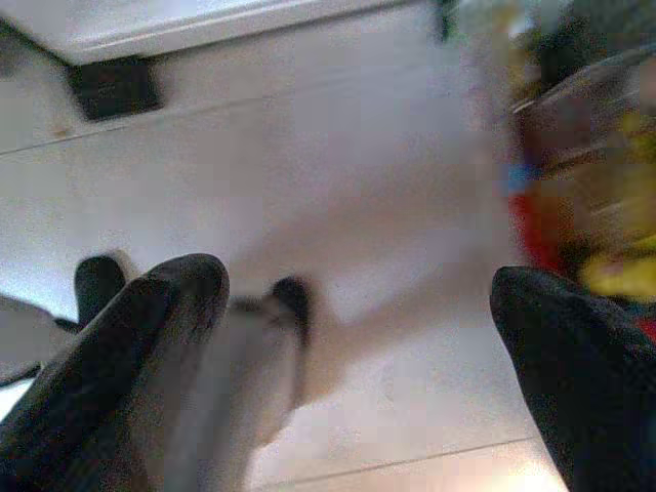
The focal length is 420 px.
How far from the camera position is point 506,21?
493 millimetres

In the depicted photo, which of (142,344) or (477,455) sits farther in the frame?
(477,455)

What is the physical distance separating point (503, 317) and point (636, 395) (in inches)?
1.35

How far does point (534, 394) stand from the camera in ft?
0.274

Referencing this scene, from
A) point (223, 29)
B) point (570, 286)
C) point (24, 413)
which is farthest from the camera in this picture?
point (223, 29)

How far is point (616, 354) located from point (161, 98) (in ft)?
2.034

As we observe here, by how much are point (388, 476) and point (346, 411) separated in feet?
0.370

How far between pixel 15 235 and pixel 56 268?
0.244ft

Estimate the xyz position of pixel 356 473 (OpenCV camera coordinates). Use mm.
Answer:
(41, 338, 602)

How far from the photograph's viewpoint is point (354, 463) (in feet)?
1.973

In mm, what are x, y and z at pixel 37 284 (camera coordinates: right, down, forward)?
(-422, 64, 601)

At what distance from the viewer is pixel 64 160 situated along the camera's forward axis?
586 mm

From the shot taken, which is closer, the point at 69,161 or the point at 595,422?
the point at 595,422

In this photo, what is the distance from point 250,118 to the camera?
1.926ft

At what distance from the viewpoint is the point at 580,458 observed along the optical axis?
0.069 meters

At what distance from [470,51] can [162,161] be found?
0.440 meters

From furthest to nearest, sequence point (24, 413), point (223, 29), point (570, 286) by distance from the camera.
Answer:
point (223, 29), point (570, 286), point (24, 413)

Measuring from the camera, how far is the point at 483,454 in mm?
599

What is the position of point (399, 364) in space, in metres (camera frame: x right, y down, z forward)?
(0.102, 0.178, 0.595)

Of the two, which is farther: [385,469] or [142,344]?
[385,469]

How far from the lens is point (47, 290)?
0.602 m

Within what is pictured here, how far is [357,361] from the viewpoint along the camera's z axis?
59.7cm
